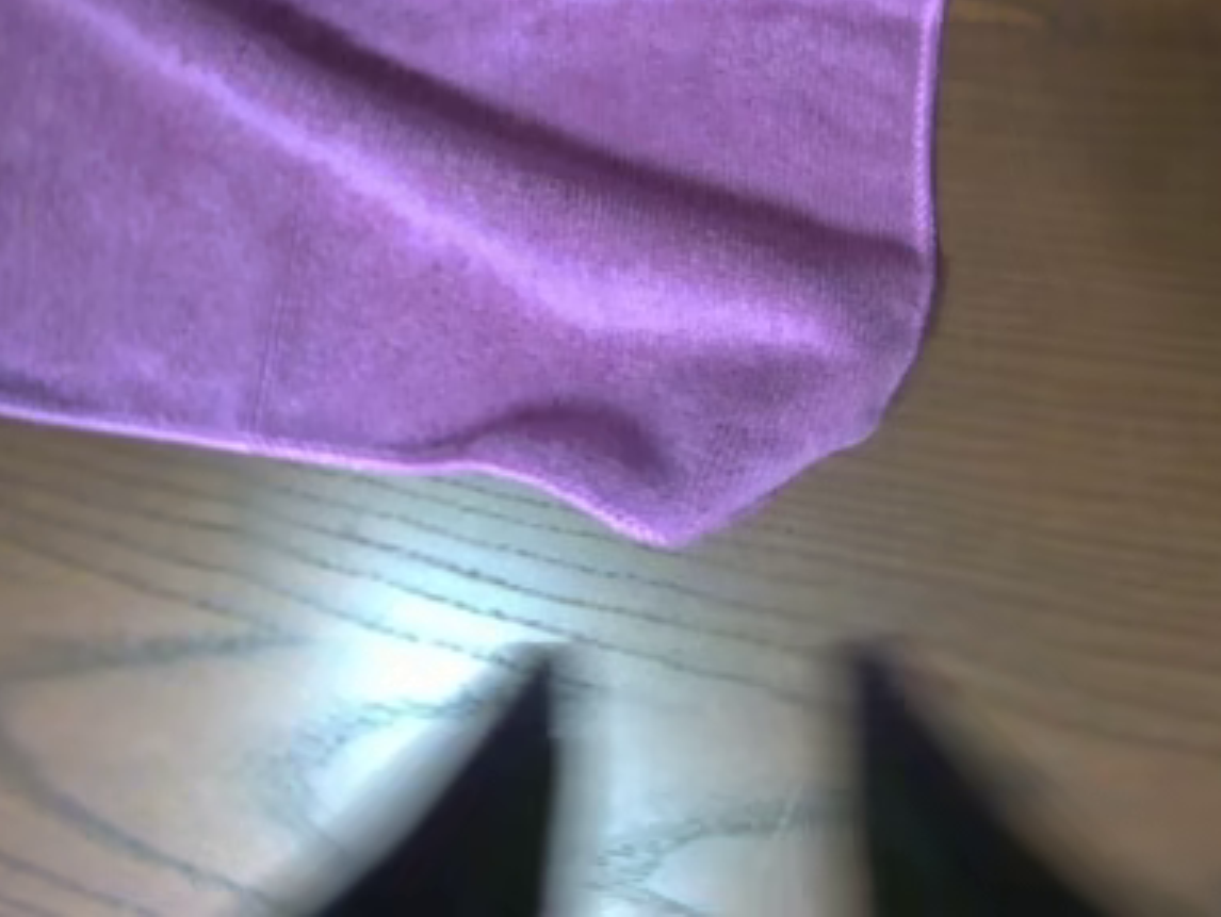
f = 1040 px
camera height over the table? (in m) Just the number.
0.26
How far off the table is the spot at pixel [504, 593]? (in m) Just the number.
0.00
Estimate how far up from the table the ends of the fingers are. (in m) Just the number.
0.16
